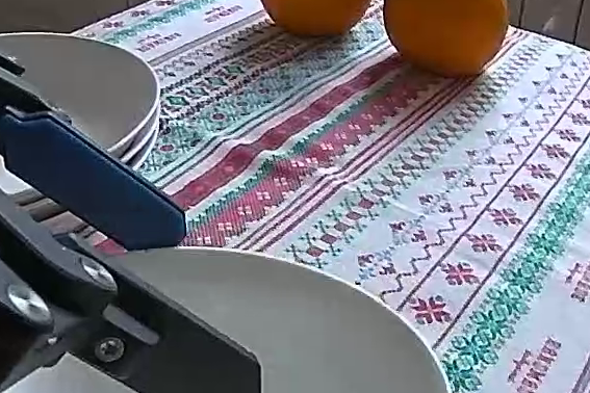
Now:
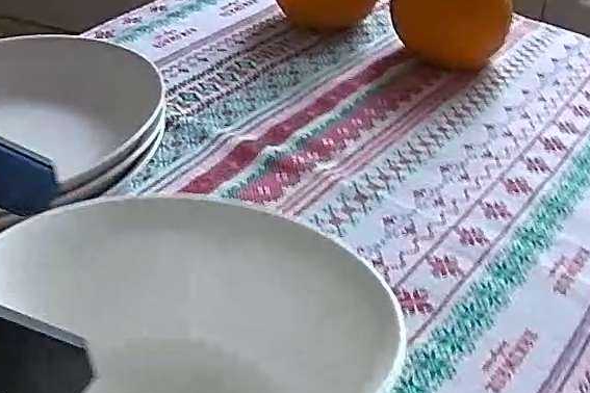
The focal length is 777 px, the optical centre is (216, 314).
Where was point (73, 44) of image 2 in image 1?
[66, 41]
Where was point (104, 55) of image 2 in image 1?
[98, 53]
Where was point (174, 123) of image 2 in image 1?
[164, 126]
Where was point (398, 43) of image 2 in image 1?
[390, 49]
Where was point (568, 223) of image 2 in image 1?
[579, 229]
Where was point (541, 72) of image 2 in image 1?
[536, 80]
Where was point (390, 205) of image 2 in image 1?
[397, 211]
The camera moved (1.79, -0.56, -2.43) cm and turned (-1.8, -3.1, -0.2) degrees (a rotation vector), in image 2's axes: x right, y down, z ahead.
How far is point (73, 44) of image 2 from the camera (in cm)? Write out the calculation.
Same point in image 1: (66, 41)
Lens distortion: too large to triangulate
Depth by eye ≈ 42.0 cm
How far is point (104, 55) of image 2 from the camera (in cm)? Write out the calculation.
Same point in image 1: (98, 53)
Lens distortion: too large to triangulate
Depth by eye ≈ 41.1 cm
